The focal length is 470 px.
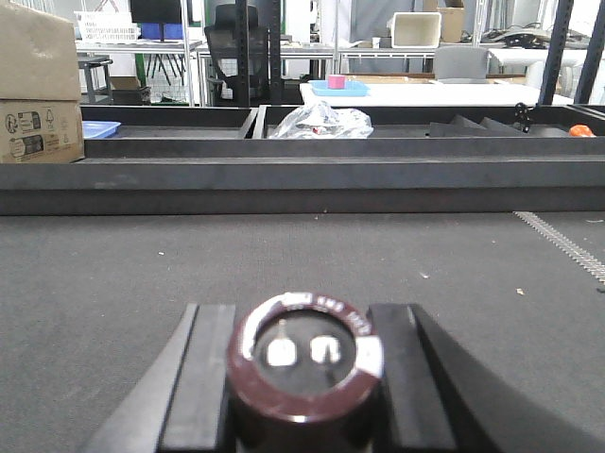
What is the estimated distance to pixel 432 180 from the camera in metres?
0.697

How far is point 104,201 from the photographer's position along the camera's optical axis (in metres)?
0.662

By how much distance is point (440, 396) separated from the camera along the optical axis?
3.41 inches

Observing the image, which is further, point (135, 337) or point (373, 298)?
point (373, 298)

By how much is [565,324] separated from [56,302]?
51.3 cm

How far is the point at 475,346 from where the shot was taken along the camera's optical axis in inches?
16.84

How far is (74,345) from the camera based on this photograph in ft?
1.381

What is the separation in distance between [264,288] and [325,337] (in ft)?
1.380

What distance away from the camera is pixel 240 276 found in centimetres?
53.1

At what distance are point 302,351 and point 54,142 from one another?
2.733ft

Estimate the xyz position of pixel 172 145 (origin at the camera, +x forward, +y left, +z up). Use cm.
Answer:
(96.0, 26.9, 13.3)

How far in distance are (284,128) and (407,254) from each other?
82.6 cm

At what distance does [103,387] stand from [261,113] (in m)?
1.212

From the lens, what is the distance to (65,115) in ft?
2.649

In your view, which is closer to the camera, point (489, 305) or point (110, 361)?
point (110, 361)

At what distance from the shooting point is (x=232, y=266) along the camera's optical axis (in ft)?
1.805

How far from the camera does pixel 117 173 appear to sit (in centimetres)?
64.9

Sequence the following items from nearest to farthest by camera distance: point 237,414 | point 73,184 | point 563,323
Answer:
point 237,414 → point 563,323 → point 73,184

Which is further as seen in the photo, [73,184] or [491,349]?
[73,184]

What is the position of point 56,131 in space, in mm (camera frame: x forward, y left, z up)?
(792, 417, 133)

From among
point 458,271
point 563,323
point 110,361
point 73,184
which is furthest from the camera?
point 73,184

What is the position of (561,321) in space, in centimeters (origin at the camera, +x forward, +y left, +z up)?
(46.7, -25.5, -11.0)
